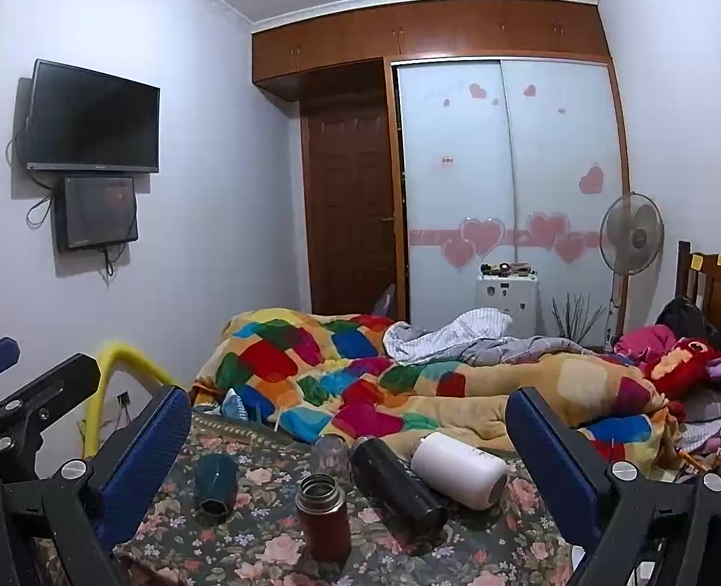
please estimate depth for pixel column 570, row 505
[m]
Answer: 0.08 m
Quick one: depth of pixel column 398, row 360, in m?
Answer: 1.21 m
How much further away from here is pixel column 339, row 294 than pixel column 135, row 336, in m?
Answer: 1.76 m
